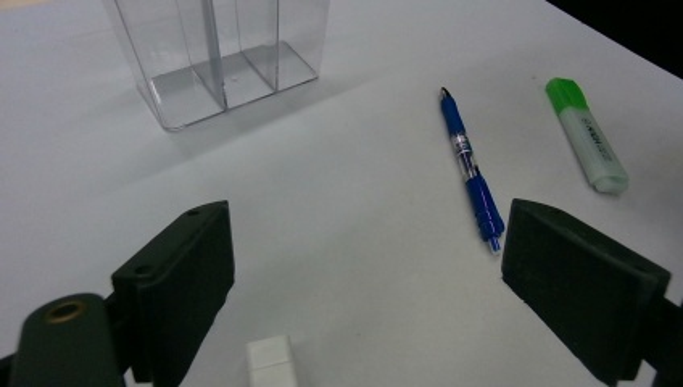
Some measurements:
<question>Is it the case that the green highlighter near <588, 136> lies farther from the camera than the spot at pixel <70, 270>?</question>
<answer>yes</answer>
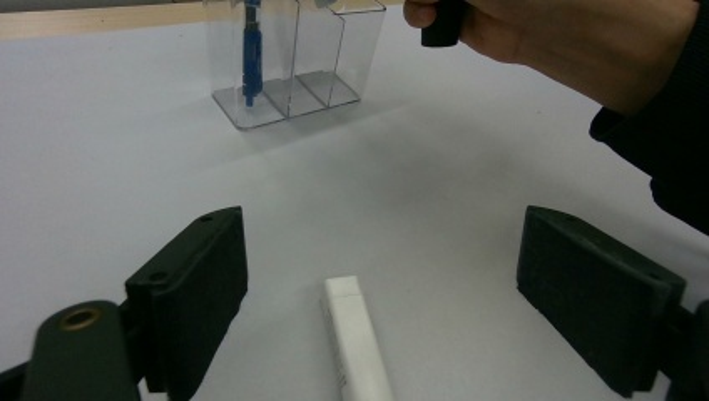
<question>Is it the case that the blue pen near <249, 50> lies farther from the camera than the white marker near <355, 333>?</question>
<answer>yes</answer>
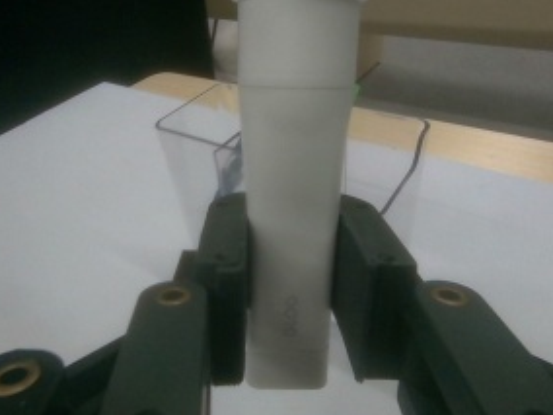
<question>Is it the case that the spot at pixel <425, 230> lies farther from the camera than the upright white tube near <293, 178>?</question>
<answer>yes</answer>
